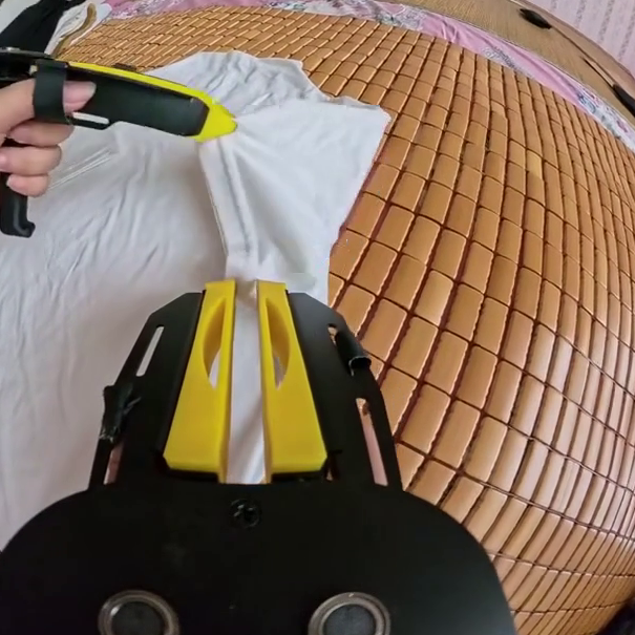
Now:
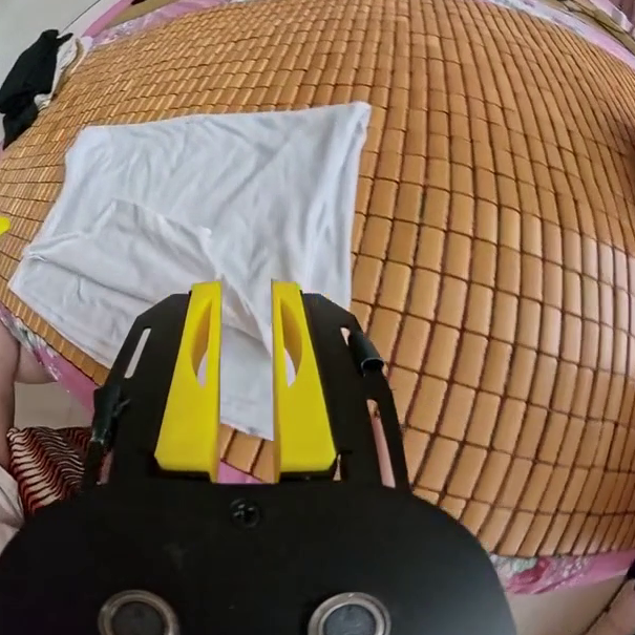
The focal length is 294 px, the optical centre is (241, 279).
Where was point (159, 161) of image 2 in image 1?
[92, 248]
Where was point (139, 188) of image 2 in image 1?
[56, 286]
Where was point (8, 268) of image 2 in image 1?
out of view
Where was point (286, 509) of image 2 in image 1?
on the gripper
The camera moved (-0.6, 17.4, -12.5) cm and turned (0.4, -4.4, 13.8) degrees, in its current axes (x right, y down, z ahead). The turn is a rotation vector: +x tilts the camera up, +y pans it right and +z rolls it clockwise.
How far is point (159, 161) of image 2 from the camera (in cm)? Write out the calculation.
Same point in image 1: (92, 248)
Lens distortion: too large to triangulate
Depth by eye ≈ 39.4 cm
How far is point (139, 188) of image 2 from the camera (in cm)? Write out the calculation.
Same point in image 1: (56, 286)
Lens distortion: too large to triangulate
Depth by eye ≈ 38.6 cm
